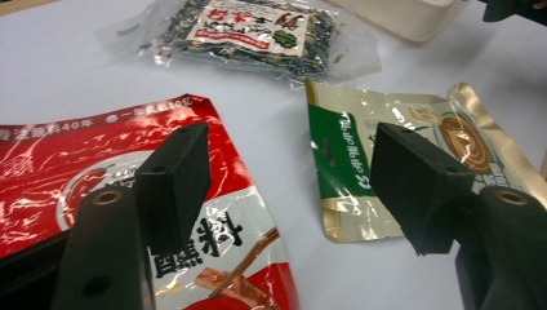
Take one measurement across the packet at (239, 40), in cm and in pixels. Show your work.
Actual span ≈ 29.8 cm
Endpoints: (98, 34), (375, 47)
Span in pixels = √((375 − 98)² + (47 − 34)²) = 277 px
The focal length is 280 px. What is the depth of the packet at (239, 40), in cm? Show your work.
Distance = focal length × actual span ÷ span in pixels = 280 × 29.8 ÷ 277 = 30.1 cm
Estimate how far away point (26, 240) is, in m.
0.160
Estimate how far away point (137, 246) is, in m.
0.056
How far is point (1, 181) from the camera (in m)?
0.176
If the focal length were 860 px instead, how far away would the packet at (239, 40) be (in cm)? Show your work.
Distance = focal length × actual span ÷ span in pixels = 860 × 29.8 ÷ 277 = 92.5 cm
